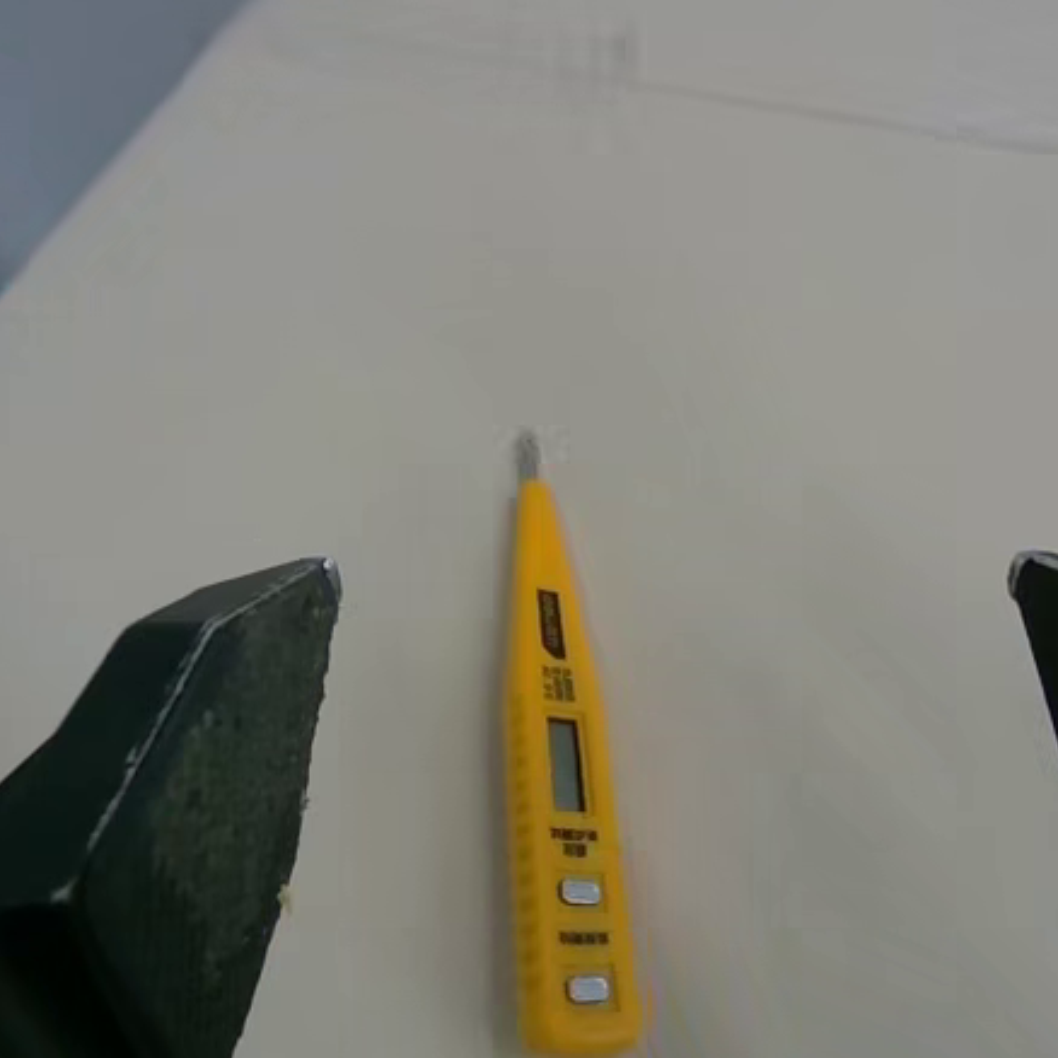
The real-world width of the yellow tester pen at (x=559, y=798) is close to 18 millimetres.
